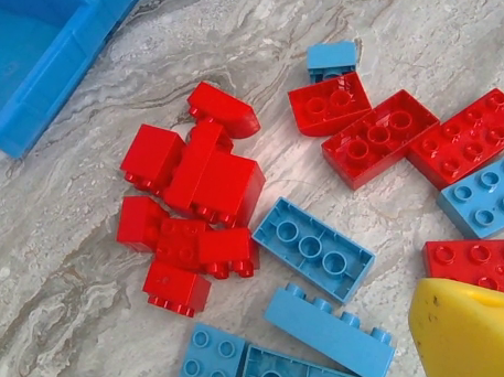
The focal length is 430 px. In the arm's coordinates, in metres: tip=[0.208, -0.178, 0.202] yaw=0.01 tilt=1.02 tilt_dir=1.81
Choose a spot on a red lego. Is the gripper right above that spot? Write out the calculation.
Red lego: pixel (485, 128)
Spot straight below the gripper: (307, 357)
Offset right in the picture ≈ 0.119 m
Offset up in the picture ≈ 0.118 m
Picture right, in the arm's axes = (cos(yaw), sin(yaw)) = (cos(0.01), sin(0.01)) = (1.000, 0.010)
Picture up, in the arm's axes = (-sin(yaw), cos(yaw)) = (-0.010, 1.000)
Move = offset right * picture right + offset up * picture up = 0.119 * (1.000, 0.010) + 0.118 * (-0.010, 1.000) = (0.118, 0.119) m
Goal = tip + move = (0.208, -0.178) + (0.118, 0.119) = (0.326, -0.059) m
Distance to move = sqrt(0.118^2 + 0.119^2) = 0.168 m
Lined up (within 0.02 m)? 0.168 >= 0.02, so no
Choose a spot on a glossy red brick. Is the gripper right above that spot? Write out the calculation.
Glossy red brick: pixel (495, 264)
Spot straight below the gripper: (307, 357)
Offset right in the picture ≈ 0.101 m
Offset up in the picture ≈ 0.041 m
Picture right, in the arm's axes = (cos(yaw), sin(yaw)) = (cos(0.01), sin(0.01)) = (1.000, 0.010)
Picture up, in the arm's axes = (-sin(yaw), cos(yaw)) = (-0.010, 1.000)
Move = offset right * picture right + offset up * picture up = 0.101 * (1.000, 0.010) + 0.041 * (-0.010, 1.000) = (0.101, 0.042) m
Goal = tip + move = (0.208, -0.178) + (0.101, 0.042) = (0.309, -0.136) m
Distance to move = sqrt(0.101^2 + 0.042^2) = 0.109 m
Lined up (within 0.02 m)? 0.109 >= 0.02, so no
